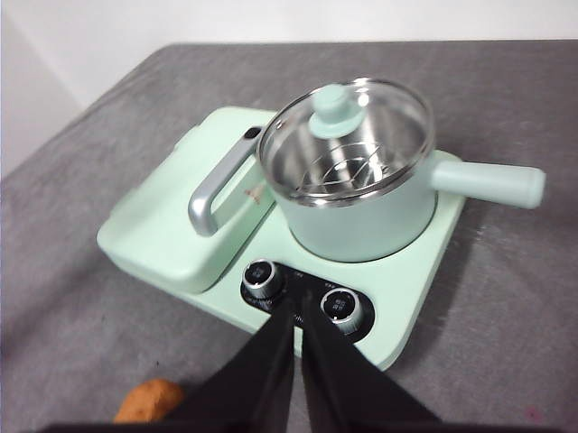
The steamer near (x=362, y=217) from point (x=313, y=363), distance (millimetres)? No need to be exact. 239 mm
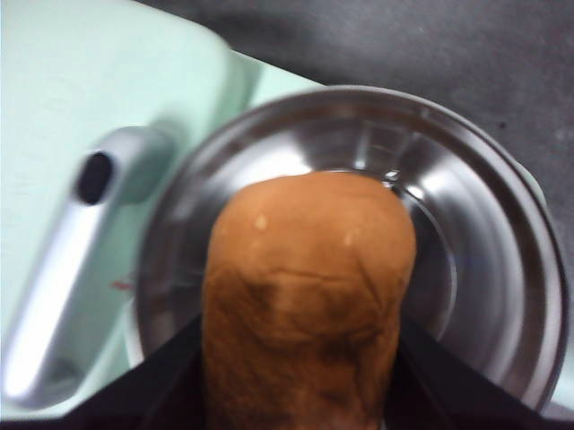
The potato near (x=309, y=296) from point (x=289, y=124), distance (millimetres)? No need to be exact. 93 mm
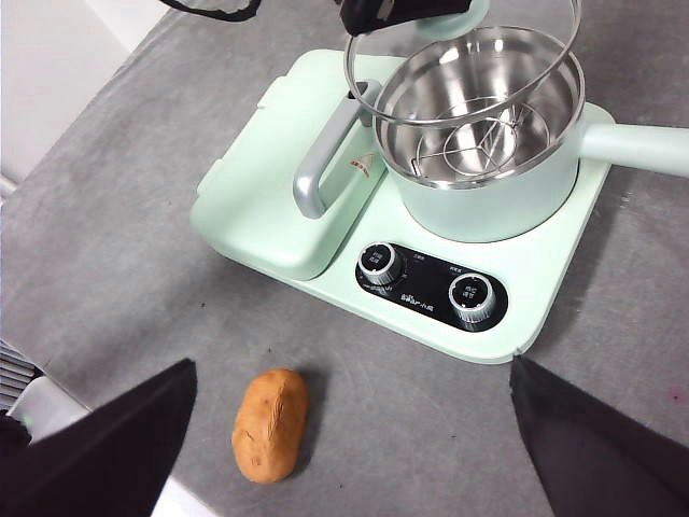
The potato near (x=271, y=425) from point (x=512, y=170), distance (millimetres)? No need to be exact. 272 mm
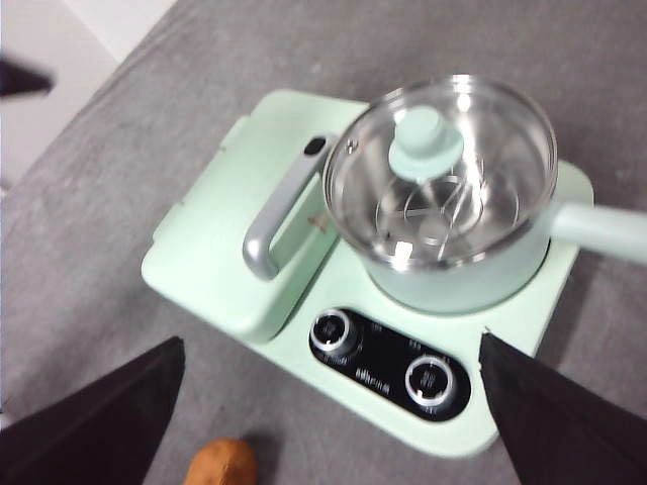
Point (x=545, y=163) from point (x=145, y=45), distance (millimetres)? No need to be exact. 813 mm
